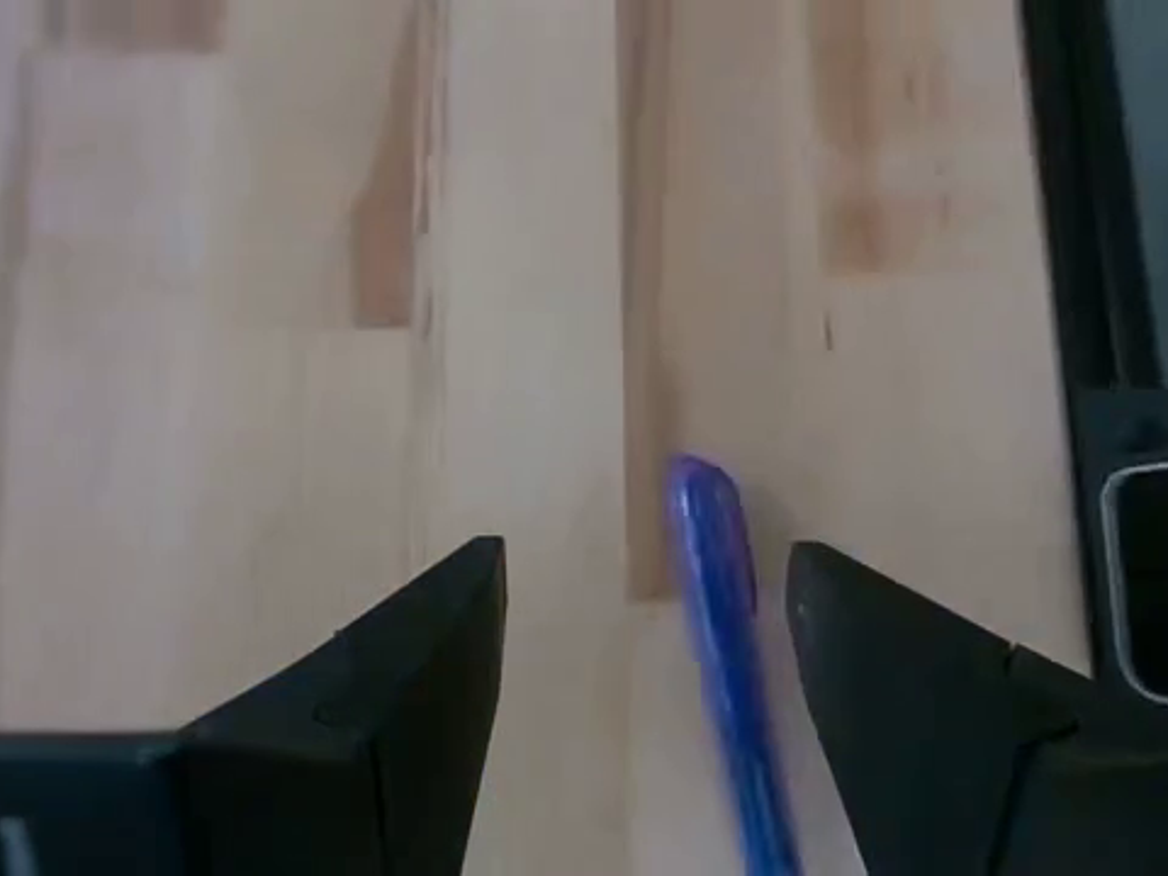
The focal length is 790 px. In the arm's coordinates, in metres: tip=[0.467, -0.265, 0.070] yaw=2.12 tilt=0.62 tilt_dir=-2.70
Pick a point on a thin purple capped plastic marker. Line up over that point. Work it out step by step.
Thin purple capped plastic marker: pixel (719, 619)
Going straight down, the gripper lands at: (625, 604)
Offset right in the image: about 0.017 m
Offset up in the image: about -0.003 m
Image right, in the arm's axes = (cos(yaw), sin(yaw)) = (cos(2.12), sin(2.12)) = (-0.522, 0.853)
Image up, in the arm's axes = (-sin(yaw), cos(yaw)) = (-0.853, -0.522)
Move = offset right * image right + offset up * image up = 0.017 * (-0.522, 0.853) + (-0.003) * (-0.853, -0.522) = (-0.006, 0.016) m
Target = tip + move = (0.467, -0.265) + (-0.006, 0.016) = (0.461, -0.249) m
Length of the move = sqrt((-0.006)^2 + 0.016^2) = 0.017 m
Lined up already (within 0.02 m)? 0.017 < 0.02, so yes
